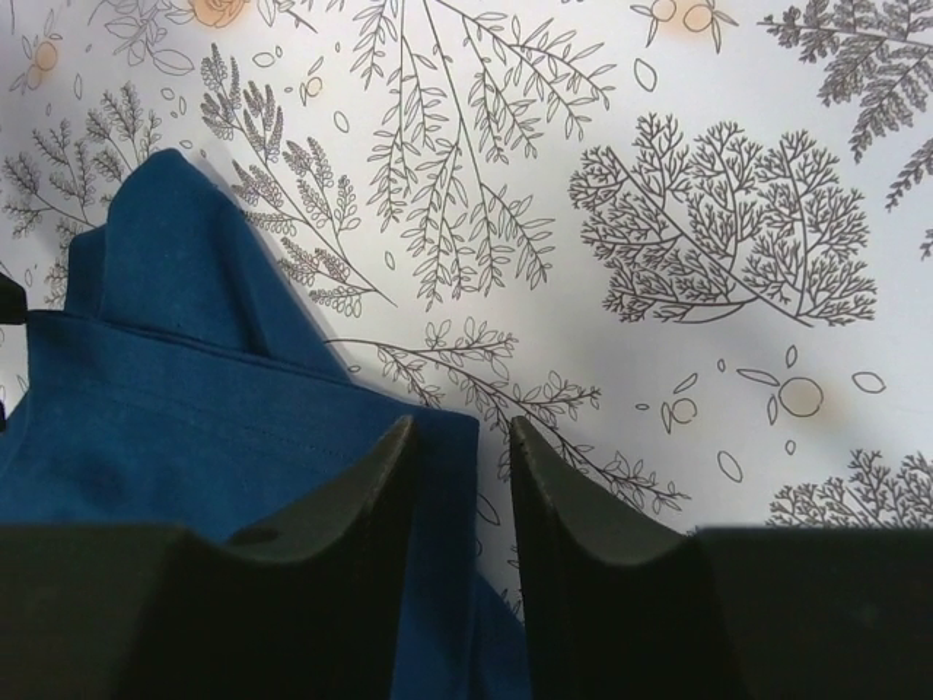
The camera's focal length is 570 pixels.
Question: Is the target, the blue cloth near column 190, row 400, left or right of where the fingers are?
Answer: left

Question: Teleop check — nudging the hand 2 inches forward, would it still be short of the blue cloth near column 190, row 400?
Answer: no

